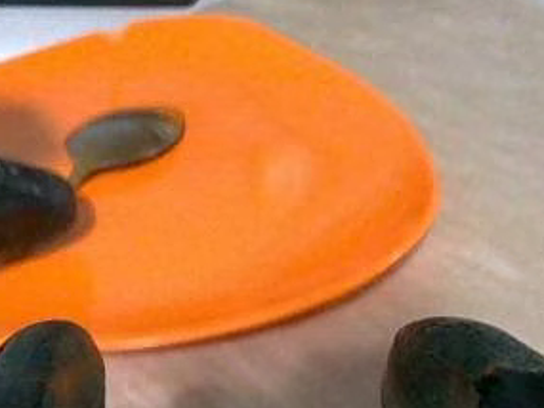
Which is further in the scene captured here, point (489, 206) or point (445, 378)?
point (489, 206)

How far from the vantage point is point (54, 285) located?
0.760 ft

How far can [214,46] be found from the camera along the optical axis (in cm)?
36.1

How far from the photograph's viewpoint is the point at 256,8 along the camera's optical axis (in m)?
0.45

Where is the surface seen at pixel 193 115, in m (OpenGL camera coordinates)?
(-0.033, 0.037, -0.323)

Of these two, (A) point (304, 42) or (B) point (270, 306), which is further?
(A) point (304, 42)

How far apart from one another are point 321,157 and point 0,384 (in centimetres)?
22.0

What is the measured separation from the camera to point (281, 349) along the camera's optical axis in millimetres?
209

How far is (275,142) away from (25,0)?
0.25m

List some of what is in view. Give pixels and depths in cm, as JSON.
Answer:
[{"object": "spoon", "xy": [125, 136], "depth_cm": 30.1}]

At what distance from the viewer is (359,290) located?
23.0cm

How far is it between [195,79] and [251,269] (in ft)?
0.46

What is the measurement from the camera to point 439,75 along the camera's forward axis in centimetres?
36.0

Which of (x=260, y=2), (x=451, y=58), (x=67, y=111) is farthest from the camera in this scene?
(x=260, y=2)

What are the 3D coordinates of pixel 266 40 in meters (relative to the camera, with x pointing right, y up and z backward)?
(-0.004, 0.073, -0.356)

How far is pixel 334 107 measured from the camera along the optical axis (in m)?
0.31

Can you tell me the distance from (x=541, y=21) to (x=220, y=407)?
29.9cm

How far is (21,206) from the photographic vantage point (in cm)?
22.7
